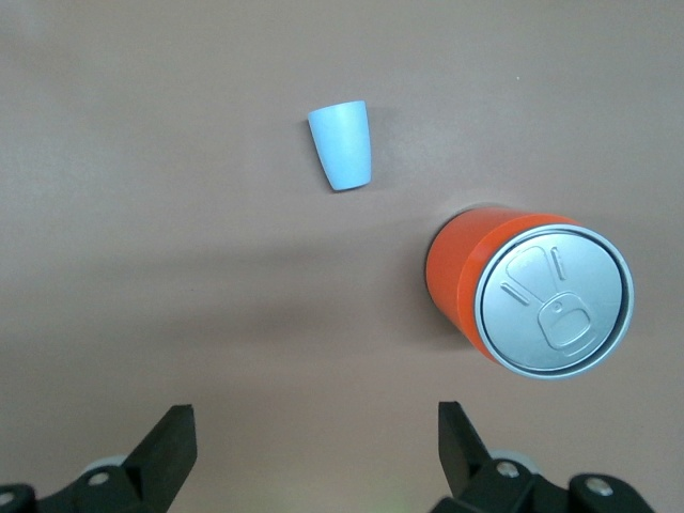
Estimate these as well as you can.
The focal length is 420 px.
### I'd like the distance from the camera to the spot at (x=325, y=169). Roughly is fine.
22 in

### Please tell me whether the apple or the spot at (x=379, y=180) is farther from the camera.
not in this picture

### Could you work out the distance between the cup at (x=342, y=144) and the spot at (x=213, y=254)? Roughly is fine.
10 in

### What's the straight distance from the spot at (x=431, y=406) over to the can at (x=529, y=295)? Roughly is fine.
12 in

